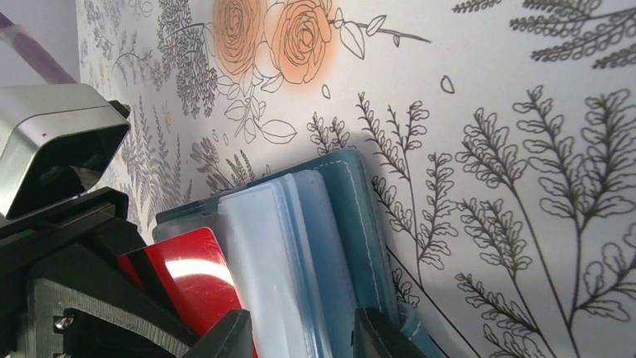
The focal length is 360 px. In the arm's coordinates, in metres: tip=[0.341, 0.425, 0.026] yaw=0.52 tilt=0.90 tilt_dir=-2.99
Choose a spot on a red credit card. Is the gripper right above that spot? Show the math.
Red credit card: at (176, 268)
Going straight down, the gripper lands at: (313, 324)
Error right in the picture ≈ -0.073 m
Error up in the picture ≈ 0.000 m
Picture right, in the arm's axes = (cos(yaw), sin(yaw)) = (cos(0.52), sin(0.52)) = (0.868, 0.497)
Picture up, in the arm's axes = (-sin(yaw), cos(yaw)) = (-0.497, 0.868)
Move = error right × picture right + error up × picture up = -0.073 × (0.868, 0.497) + 0.000 × (-0.497, 0.868) = (-0.063, -0.036) m
Target = tip + move = (0.341, 0.425) + (-0.063, -0.036) = (0.278, 0.389) m
Length of the move = √((-0.063)² + (-0.036)²) = 0.073 m
Lined up (within 0.02 m)? 0.073 ≥ 0.02, so no
